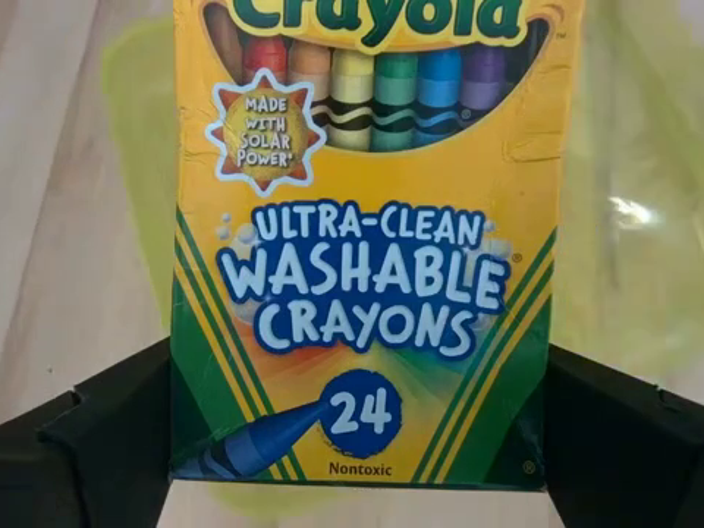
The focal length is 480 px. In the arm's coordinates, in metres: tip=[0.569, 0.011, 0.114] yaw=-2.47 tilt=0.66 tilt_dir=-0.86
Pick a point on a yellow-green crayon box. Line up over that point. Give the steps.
Yellow-green crayon box: pixel (367, 251)
Spot straight below the gripper: (355, 346)
Gap right in the image ≈ 0.000 m
Gap up in the image ≈ 0.013 m
Image right, in the arm's axes = (cos(yaw), sin(yaw)) = (cos(-2.47), sin(-2.47)) = (-0.783, -0.622)
Image up, in the arm's axes = (-sin(yaw), cos(yaw)) = (0.622, -0.783)
Move = gap right × image right + gap up × image up = 0.000 × (-0.783, -0.622) + 0.013 × (0.622, -0.783) = (0.008, -0.010) m
Goal = tip + move = (0.569, 0.011) + (0.008, -0.010) = (0.577, 0.001) m
Distance to move = √(0.008² + (-0.010)²) = 0.013 m
Lined up already (within 0.02 m)? 0.013 < 0.02, so yes
